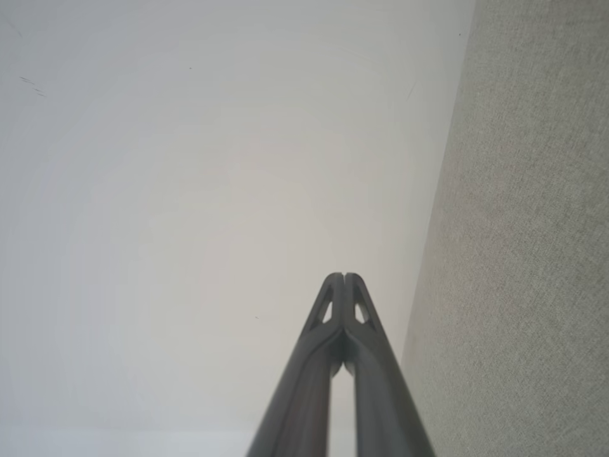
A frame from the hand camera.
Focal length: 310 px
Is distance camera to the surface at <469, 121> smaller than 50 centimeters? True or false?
True
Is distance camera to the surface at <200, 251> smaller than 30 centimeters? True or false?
False
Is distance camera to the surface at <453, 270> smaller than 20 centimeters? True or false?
False
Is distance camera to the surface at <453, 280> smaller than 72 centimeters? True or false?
True
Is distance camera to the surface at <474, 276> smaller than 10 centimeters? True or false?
False
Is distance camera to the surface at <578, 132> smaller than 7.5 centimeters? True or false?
False
